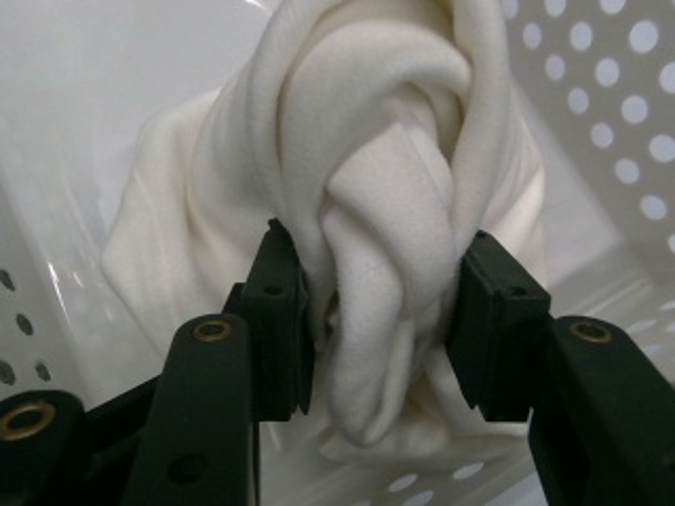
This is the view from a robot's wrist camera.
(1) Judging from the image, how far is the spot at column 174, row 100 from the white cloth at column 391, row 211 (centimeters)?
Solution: 13.7 cm
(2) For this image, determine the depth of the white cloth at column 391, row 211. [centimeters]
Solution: 8.0 cm
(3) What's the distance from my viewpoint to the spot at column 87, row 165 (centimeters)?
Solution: 17.7 cm
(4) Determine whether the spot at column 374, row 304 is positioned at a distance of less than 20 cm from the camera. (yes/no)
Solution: yes
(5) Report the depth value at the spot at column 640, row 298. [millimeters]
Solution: 165 mm
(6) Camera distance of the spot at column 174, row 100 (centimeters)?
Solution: 18.2 cm
